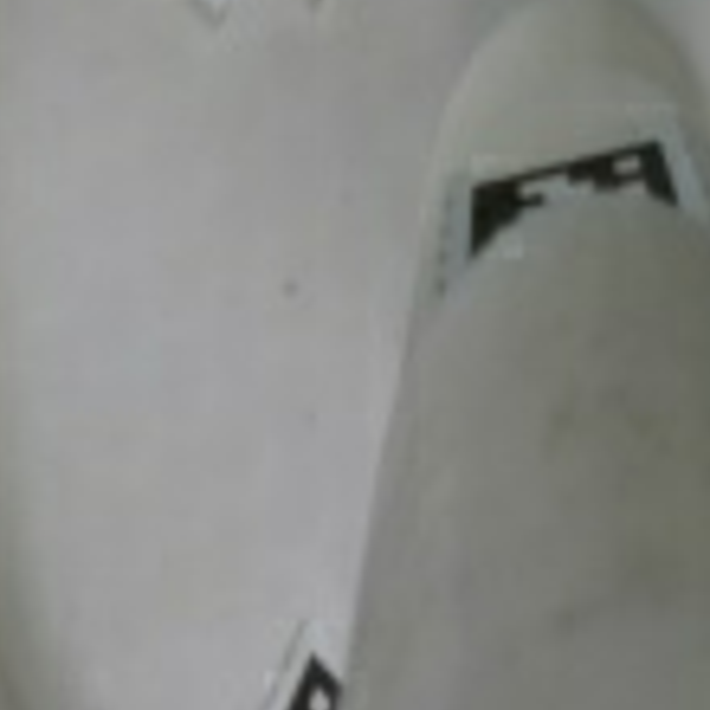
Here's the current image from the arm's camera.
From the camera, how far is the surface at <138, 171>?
0.151 m.
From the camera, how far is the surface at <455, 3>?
0.139 m.
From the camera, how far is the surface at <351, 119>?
0.144 m.
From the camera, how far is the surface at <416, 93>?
0.142 m.
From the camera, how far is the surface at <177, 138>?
0.149 m.
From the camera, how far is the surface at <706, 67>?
0.135 m.
